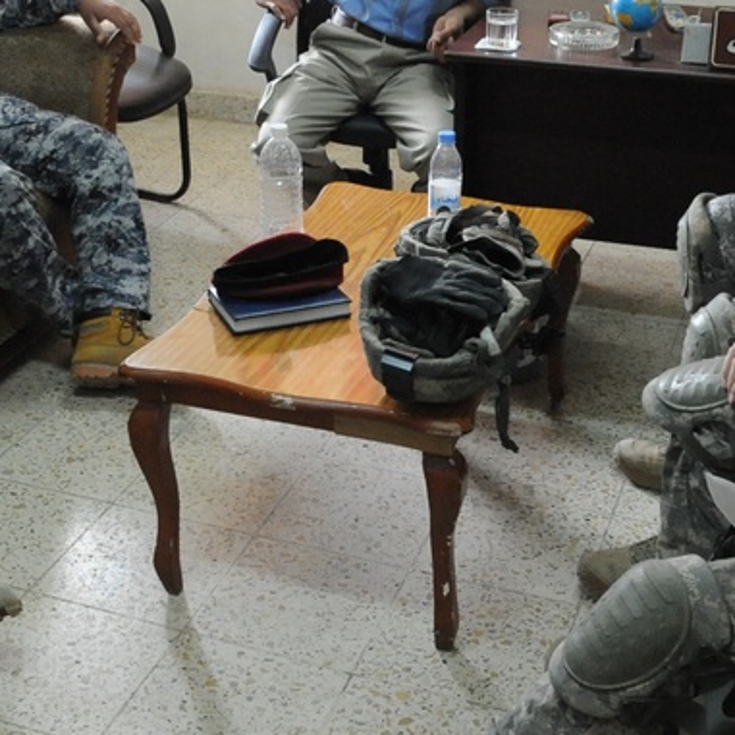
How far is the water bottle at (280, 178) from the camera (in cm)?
358.4
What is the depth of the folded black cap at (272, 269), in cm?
254.3
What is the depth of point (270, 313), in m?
2.506
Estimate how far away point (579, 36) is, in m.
3.353
